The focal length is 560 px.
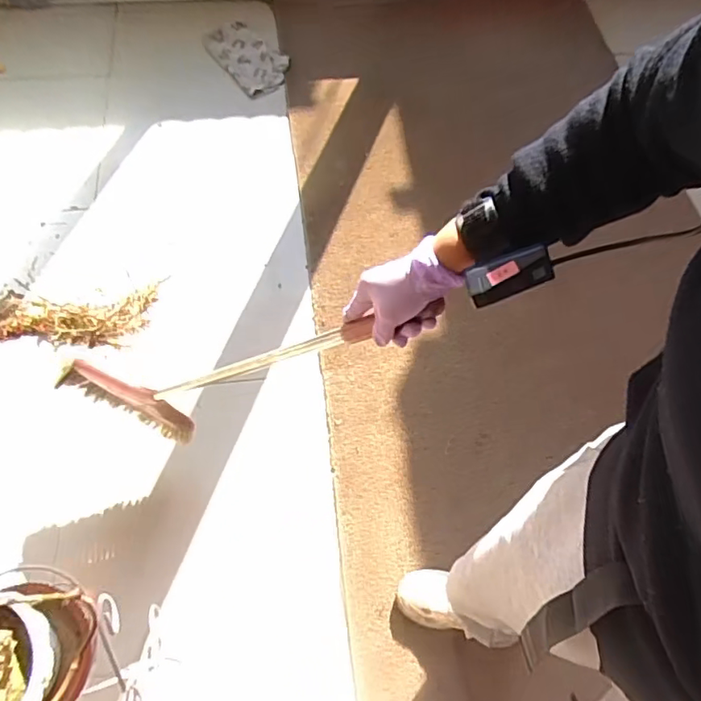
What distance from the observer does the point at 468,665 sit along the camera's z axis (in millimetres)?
1159

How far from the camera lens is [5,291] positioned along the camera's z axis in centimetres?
156.6

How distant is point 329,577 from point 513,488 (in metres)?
0.475

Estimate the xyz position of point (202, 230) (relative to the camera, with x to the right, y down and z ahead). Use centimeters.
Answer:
(-46.3, -37.8, 174.1)

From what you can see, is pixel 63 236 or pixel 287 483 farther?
pixel 63 236

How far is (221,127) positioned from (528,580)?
1750 millimetres

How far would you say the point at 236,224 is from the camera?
176.5cm

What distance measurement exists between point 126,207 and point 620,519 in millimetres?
1686

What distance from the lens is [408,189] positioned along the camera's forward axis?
170.5 centimetres

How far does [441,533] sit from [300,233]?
3.118 feet

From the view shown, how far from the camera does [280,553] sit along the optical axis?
1.263 m

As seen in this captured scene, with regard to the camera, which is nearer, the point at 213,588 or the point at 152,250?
the point at 213,588

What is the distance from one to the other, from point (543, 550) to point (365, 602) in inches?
29.73

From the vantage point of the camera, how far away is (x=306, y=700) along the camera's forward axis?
1160mm

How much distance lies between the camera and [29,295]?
155.7 cm

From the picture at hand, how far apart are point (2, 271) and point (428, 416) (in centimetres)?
129.4

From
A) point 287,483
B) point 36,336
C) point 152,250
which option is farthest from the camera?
point 152,250

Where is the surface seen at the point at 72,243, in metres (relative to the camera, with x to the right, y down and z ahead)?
(-0.807, -0.310, 1.615)

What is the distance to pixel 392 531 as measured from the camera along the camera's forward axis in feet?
4.102

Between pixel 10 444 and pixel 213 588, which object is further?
pixel 10 444

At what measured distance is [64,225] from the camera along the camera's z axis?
170.0cm

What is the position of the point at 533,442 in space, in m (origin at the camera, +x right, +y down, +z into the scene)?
(0.455, 0.229, 1.379)

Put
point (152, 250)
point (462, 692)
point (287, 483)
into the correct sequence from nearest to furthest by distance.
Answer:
point (462, 692)
point (287, 483)
point (152, 250)
